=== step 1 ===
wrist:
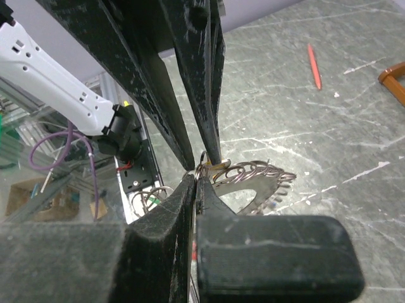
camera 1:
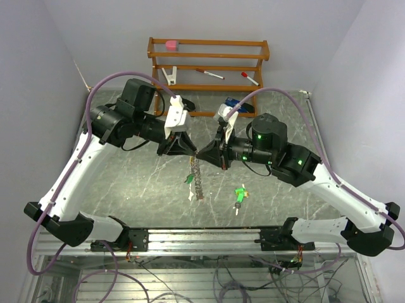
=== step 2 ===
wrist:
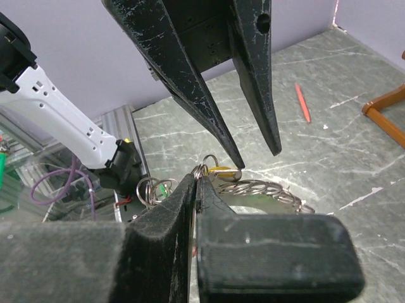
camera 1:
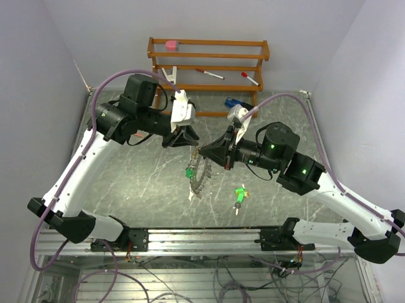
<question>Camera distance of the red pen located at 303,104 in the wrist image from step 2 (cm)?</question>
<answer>64 cm</answer>
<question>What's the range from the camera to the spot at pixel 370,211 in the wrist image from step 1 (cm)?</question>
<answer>44 cm</answer>
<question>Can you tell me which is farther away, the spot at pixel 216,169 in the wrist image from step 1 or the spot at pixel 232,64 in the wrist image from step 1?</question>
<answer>The spot at pixel 232,64 in the wrist image from step 1</answer>
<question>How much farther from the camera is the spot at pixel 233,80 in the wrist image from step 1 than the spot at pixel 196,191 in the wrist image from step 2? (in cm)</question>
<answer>51 cm</answer>
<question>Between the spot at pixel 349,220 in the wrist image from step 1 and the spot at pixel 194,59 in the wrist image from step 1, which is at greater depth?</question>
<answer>The spot at pixel 349,220 in the wrist image from step 1</answer>
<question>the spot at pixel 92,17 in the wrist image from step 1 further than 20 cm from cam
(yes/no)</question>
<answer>No</answer>
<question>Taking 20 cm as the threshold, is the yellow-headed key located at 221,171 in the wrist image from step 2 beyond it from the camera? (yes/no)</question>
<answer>No</answer>
